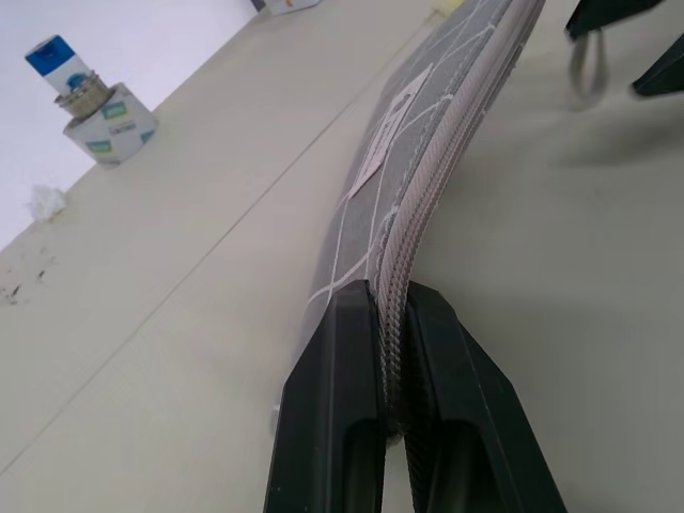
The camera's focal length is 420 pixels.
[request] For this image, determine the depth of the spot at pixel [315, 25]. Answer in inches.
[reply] Roughly 20.1 inches.
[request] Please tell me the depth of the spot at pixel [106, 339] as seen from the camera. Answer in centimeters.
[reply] 30.5 centimeters, roughly.
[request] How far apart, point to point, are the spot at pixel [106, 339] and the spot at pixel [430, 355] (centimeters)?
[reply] roughly 30.6 centimeters
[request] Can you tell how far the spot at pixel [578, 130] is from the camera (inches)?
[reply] Roughly 7.9 inches from the viewpoint.
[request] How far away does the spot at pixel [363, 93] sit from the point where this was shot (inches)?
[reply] About 13.5 inches.
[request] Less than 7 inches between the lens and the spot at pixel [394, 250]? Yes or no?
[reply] yes
